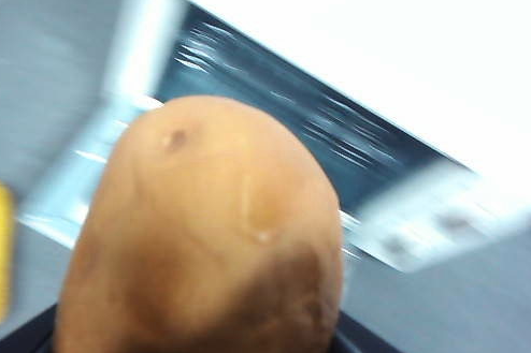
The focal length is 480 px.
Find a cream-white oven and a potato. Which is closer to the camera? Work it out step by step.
Cream-white oven: pixel (384, 49), depth: about 38.9 cm
Potato: pixel (200, 285), depth: about 7.8 cm
Depths: 7.8 < 38.9
Closer to the camera: potato
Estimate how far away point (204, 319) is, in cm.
7.7
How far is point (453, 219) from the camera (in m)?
0.422
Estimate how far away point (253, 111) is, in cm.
9.9
